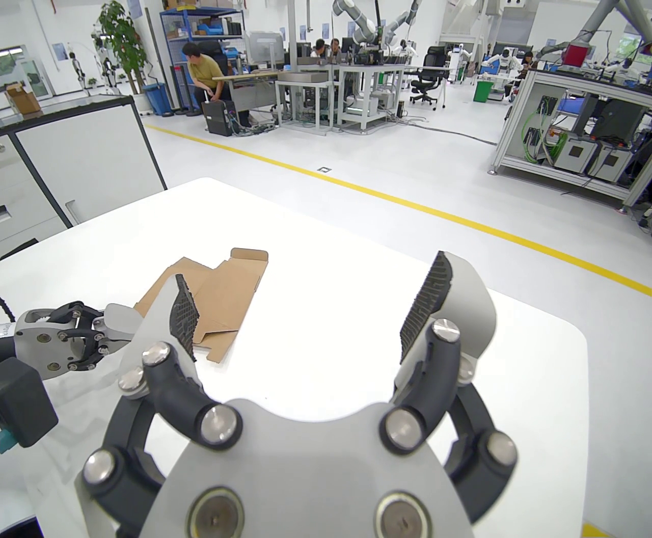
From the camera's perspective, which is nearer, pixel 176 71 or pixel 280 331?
pixel 280 331

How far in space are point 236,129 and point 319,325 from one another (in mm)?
3856

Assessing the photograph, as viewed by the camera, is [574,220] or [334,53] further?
[334,53]

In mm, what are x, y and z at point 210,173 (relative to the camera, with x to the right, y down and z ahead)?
(-1034, -916, 2469)

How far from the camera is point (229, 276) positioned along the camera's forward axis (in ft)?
1.46

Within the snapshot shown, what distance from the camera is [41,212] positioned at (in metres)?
0.74

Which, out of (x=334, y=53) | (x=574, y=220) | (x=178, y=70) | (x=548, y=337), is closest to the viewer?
(x=548, y=337)

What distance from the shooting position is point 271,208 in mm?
648

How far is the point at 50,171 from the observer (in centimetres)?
71.8

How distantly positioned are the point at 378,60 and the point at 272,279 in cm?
406.3

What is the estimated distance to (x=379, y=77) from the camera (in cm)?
358.9

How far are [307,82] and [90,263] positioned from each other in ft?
12.20

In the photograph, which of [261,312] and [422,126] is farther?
[422,126]

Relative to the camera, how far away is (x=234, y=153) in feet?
9.54

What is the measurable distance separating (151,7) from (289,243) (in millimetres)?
5713

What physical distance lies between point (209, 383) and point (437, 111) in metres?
5.81

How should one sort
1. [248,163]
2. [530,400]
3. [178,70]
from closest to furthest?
[530,400] < [248,163] < [178,70]

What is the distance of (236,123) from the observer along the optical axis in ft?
11.22

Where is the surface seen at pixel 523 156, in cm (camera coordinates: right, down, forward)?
(206.7, -105.0, 221.0)

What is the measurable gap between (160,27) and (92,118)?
195.88 inches

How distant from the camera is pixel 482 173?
2.39 metres

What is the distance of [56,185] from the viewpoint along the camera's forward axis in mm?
743

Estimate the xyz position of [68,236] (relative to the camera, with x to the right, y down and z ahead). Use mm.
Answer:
(-579, -68, 565)
